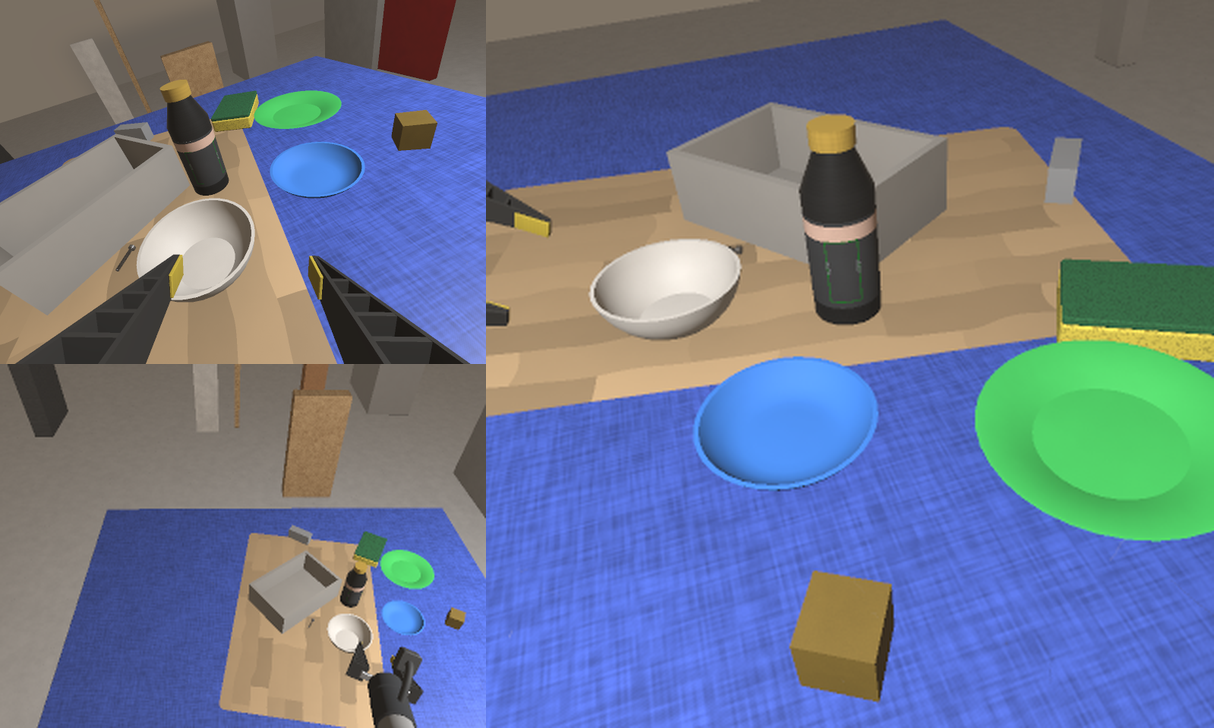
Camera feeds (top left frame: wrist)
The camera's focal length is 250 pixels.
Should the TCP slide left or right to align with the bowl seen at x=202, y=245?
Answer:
Left
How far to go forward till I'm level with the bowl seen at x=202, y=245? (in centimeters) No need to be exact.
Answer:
11 cm
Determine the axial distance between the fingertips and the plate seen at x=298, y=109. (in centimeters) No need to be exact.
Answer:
35 cm
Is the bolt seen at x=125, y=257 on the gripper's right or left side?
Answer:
Left
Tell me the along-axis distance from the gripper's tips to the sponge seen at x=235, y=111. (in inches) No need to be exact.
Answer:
13 in
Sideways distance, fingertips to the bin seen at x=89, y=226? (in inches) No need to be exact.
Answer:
6 in left
